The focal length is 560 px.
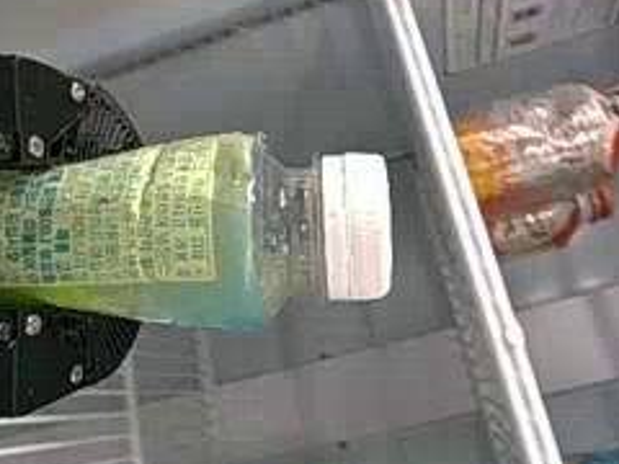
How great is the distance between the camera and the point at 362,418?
0.569 meters

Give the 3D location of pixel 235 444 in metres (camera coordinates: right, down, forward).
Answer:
(-0.077, 0.225, 0.593)

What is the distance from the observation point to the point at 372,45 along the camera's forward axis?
41.3 centimetres

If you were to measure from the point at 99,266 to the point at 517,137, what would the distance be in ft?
0.827

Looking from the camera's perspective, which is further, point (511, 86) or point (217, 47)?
point (511, 86)

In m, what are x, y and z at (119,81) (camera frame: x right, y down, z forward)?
(-0.133, -0.106, 0.395)

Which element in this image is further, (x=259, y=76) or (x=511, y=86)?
(x=511, y=86)

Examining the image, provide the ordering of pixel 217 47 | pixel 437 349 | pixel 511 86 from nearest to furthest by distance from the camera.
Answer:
pixel 217 47
pixel 511 86
pixel 437 349

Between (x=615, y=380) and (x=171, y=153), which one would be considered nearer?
(x=171, y=153)

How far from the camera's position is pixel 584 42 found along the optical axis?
1.549 ft

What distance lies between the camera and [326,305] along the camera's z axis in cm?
62.5

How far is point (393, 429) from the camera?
0.562m

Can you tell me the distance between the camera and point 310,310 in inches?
24.73

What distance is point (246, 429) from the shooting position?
59.5 cm

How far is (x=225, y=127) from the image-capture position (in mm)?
484

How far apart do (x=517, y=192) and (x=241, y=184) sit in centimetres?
22.7

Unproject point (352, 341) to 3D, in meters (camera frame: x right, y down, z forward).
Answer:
(0.047, 0.119, 0.609)

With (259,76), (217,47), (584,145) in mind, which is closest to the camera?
(584,145)

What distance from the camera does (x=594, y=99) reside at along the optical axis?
312mm

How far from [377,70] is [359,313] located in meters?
0.274

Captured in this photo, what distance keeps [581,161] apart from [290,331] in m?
0.393

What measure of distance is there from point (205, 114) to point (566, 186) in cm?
28.0

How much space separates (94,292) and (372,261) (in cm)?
7.1
